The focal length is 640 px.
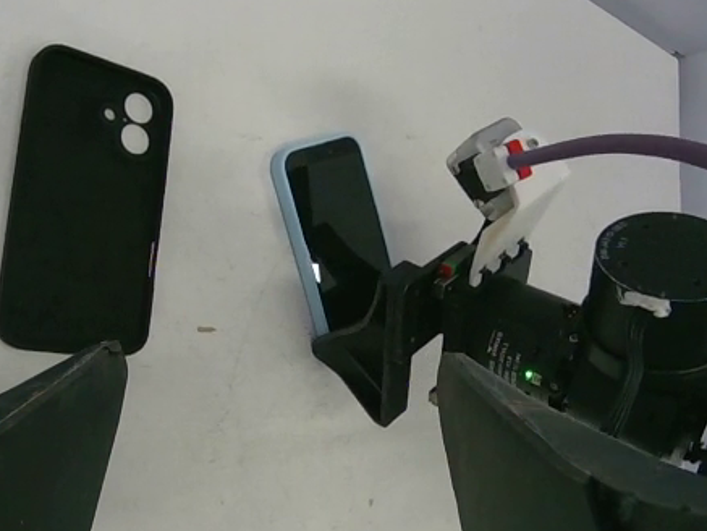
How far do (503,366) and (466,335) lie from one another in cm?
2.5

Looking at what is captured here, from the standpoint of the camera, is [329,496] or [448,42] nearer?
[329,496]

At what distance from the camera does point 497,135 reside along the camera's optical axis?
1.050 ft

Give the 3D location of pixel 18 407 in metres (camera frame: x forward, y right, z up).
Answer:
(0.099, -0.055, -0.023)

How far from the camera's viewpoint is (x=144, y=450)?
0.33m

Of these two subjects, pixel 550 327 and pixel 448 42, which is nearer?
pixel 550 327

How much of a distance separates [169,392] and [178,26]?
20.9cm

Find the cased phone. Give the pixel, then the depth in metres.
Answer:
(332, 227), 0.424 metres

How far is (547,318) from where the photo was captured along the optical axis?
1.066 ft

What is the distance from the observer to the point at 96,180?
12.60 inches

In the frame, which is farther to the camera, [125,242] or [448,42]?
[448,42]

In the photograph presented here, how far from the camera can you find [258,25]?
40.2cm

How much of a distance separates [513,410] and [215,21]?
340 mm

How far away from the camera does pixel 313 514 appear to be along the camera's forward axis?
413 mm

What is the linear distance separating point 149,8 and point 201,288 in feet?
0.52

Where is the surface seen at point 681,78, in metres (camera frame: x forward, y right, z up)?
(0.914, 0.447, 0.254)

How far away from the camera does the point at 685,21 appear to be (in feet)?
2.64

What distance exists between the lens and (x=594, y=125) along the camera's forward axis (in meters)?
0.71
